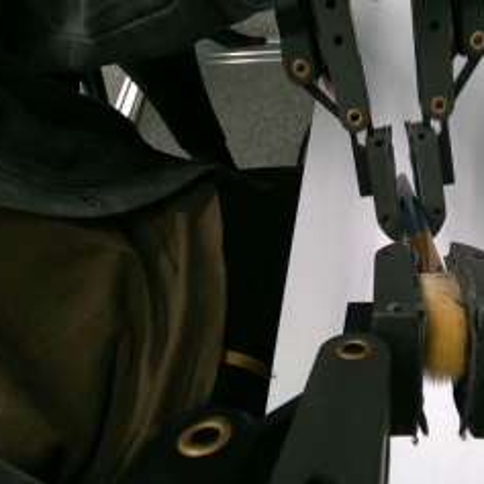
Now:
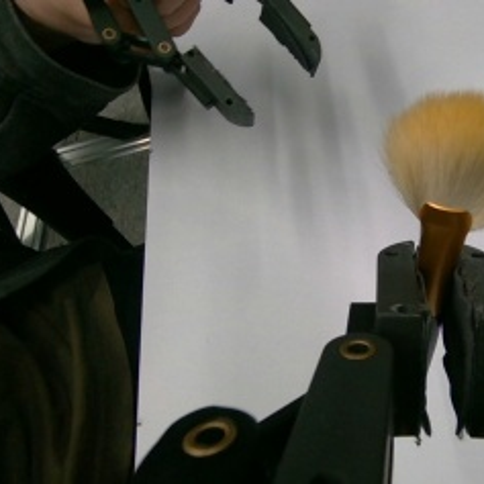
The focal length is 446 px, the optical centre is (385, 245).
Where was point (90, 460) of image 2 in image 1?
[178, 381]
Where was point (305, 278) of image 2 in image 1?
hidden
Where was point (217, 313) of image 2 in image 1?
[359, 290]
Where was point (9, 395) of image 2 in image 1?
[119, 298]
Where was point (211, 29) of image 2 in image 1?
out of view
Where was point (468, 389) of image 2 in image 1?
on the gripper
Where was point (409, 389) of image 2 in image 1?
on the gripper
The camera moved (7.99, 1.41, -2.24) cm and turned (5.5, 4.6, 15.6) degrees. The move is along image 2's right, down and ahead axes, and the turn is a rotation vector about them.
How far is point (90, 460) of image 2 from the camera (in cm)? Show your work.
In image 1: (178, 381)
Lens distortion: small
Without the rotation = (178, 381) rotated by (-5.5, -4.6, -15.6) degrees = (178, 496)
Shift in x = 178 - 90 = 88 px
Pixels from centre = 178 - 385 = -207 px
Depth = (focal length * move right - pixels from centre * move ahead) / shift = (446 * 7.99 - (-207) * (-2.24)) / 88 = (3563.54 - 463.68) / 88 = 3099.86 / 88 = 35.2 cm
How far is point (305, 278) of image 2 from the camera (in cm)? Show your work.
In image 1: hidden, so can't triangulate
Depth by eye ~ 27.4 cm
